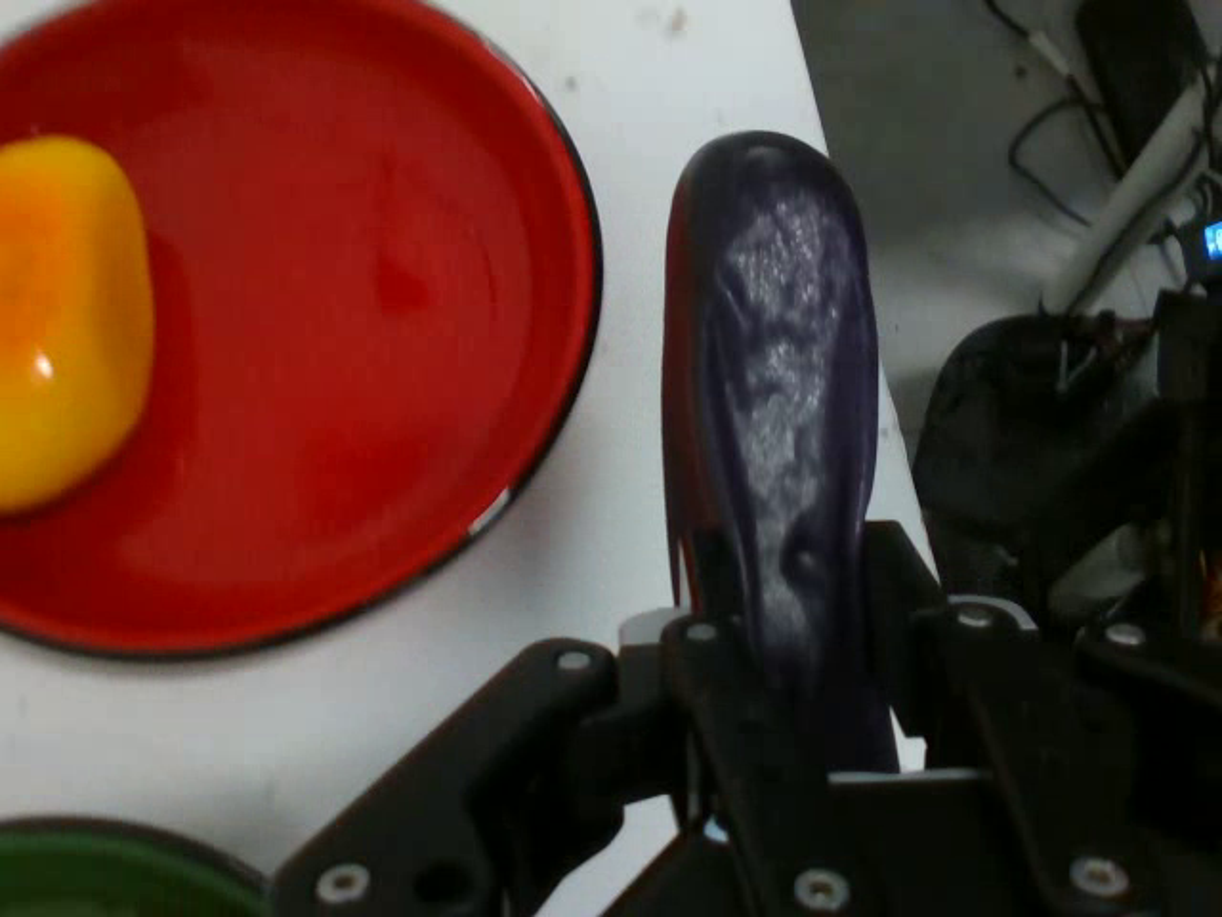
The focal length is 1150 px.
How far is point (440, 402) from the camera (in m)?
0.384
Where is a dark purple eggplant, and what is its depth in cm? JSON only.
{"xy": [776, 419], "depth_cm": 18.8}
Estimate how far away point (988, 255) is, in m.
1.136
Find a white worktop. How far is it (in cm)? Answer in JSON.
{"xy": [631, 117], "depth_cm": 41.0}
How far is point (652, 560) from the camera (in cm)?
37.1
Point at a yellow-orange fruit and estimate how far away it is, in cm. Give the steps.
Location: (60, 323)
Opposite edges: (77, 140), (77, 484)
Size in the image = 484 - 140 = 344 px
True size ≈ 11.2 cm
Depth = focal length · true size / size in the image = 1150 · 11.2 / 344 = 37.4 cm
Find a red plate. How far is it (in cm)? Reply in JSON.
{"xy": [361, 323], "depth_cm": 39.2}
